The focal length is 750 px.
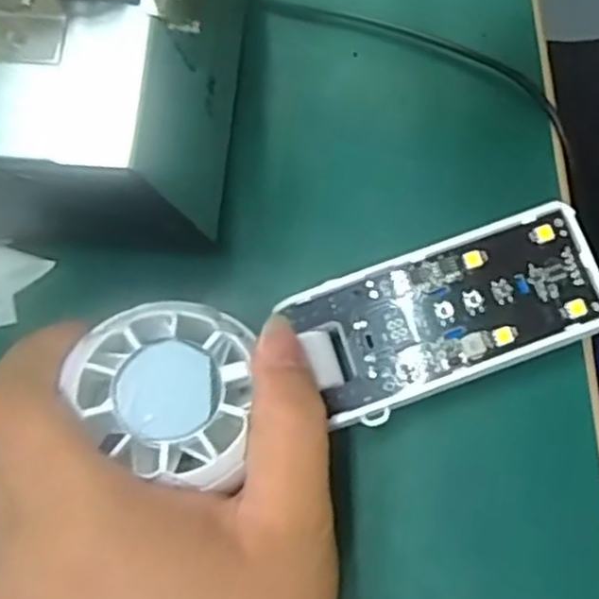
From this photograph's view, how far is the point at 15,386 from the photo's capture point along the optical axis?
0.220 meters

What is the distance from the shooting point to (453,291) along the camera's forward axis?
240mm

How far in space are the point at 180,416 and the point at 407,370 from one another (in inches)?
2.74

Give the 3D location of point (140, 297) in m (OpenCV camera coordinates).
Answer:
(-0.057, -0.001, 0.299)

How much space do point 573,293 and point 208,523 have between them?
12.9 cm

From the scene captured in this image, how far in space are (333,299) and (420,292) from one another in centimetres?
2.9

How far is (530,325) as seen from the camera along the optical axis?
0.232 meters

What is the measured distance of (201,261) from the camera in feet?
0.946

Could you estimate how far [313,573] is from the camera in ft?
0.712

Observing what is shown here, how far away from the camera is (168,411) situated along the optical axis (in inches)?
8.53

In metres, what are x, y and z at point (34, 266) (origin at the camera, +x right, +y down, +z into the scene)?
(-0.091, -0.012, 0.293)

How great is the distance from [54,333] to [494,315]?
0.435 feet

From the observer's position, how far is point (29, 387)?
0.221 metres

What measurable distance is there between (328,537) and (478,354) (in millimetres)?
71

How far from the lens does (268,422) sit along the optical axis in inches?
8.54

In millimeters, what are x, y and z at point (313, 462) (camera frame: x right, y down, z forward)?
(5, 45, 214)

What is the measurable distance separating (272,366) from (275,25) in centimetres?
14.1

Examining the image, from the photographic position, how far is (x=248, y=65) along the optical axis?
0.291m
